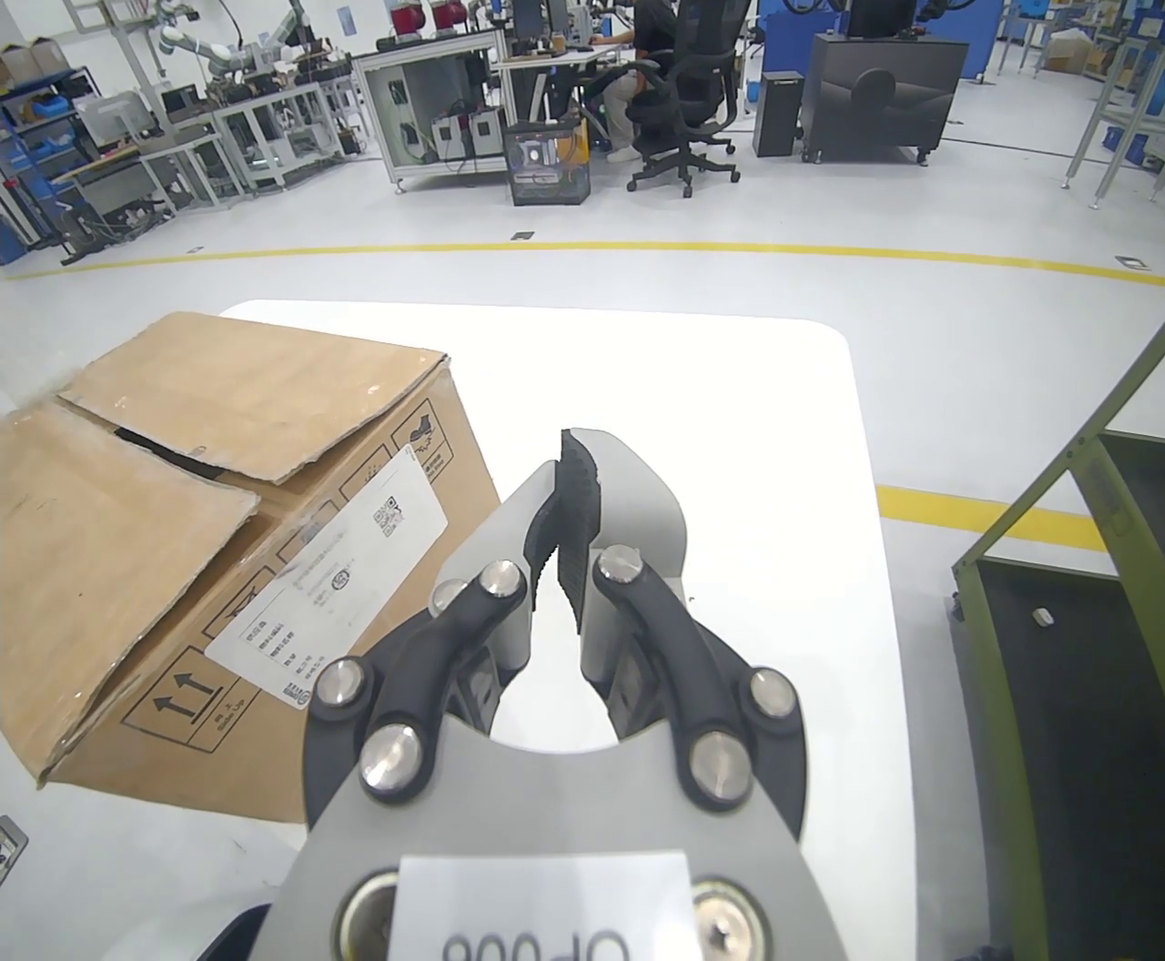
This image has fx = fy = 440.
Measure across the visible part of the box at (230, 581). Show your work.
True size ≈ 27.5 cm
Opposite edges: (195, 807), (270, 326)
Apparent size = √((270 − 195)² + (807 − 326)²) = 487 px
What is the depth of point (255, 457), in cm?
19.6
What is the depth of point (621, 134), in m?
2.750
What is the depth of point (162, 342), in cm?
31.2
